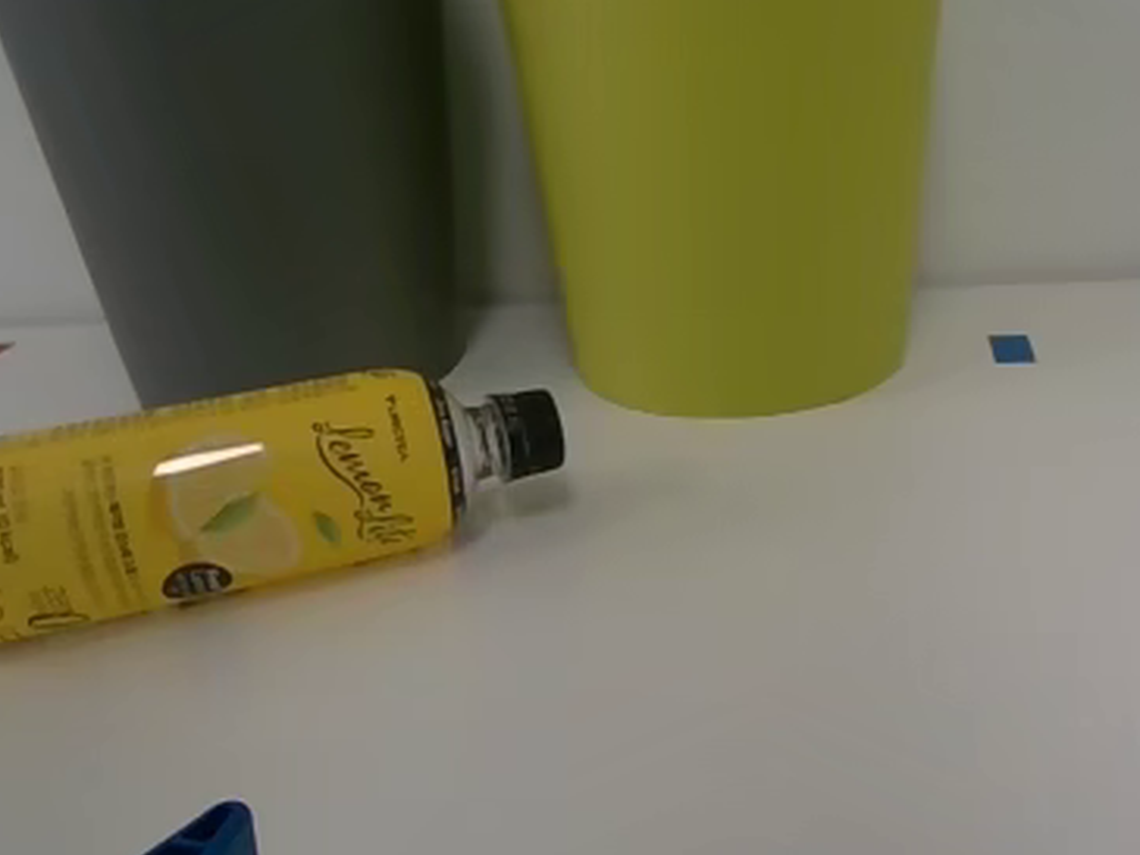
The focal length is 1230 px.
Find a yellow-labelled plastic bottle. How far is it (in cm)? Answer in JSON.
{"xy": [230, 499], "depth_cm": 38.5}
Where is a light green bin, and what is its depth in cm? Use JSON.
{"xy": [721, 126], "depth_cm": 47.2}
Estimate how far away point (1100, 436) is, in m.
0.496
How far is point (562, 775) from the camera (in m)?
0.323
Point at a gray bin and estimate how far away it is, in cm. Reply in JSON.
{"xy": [230, 126], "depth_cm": 48.3}
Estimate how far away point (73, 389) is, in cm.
61.7
